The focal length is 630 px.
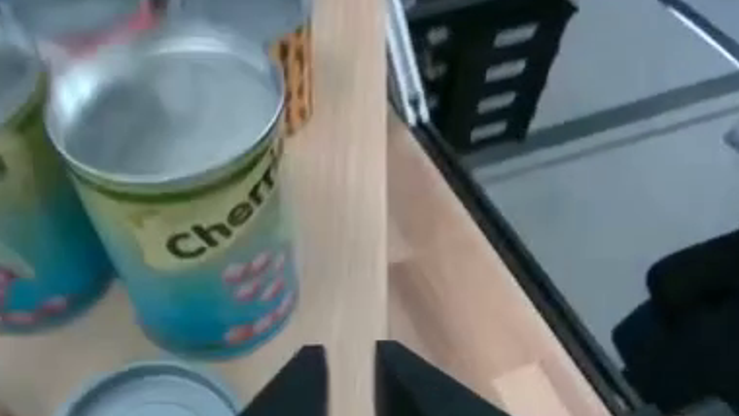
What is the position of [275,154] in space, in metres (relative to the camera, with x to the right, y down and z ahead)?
(-0.027, -0.015, 0.176)

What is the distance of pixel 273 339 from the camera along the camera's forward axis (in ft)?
0.763

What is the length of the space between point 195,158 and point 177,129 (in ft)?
0.040

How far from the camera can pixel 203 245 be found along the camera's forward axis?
0.174 metres

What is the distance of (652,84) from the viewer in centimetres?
187.3

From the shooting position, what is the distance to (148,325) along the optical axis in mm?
215

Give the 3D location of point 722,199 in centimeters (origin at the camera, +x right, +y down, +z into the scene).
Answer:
(83.8, -1.6, 162.8)

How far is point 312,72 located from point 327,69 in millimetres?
33

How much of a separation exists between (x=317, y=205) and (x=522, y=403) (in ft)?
0.629

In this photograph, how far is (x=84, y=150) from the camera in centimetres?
15.8

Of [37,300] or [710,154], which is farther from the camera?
[710,154]

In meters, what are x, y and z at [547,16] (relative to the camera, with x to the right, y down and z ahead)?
(0.169, -0.184, 0.654)

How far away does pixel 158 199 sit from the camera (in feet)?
0.512

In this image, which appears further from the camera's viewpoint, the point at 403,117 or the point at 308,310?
the point at 403,117

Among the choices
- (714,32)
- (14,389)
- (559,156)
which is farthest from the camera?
(714,32)

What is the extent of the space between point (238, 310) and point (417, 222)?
0.879 ft

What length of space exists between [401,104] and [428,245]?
13.2cm

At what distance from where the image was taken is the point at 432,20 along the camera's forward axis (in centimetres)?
59.2

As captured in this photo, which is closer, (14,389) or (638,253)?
(14,389)

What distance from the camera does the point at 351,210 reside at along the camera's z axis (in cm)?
27.5

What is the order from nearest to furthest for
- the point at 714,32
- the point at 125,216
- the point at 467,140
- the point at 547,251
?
the point at 125,216 < the point at 467,140 < the point at 547,251 < the point at 714,32

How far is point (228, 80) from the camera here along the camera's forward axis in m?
0.181

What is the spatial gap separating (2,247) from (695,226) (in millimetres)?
1628
